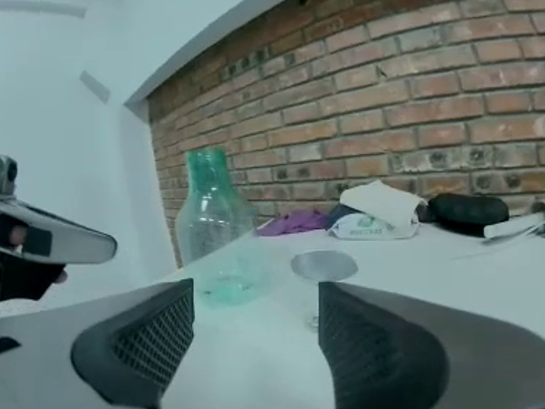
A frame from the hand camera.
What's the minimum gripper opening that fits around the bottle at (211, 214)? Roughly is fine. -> To grasp the bottle at (211, 214), the gripper must open about 12cm.
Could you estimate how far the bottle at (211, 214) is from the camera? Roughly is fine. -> The bottle at (211, 214) is at a depth of 30cm.
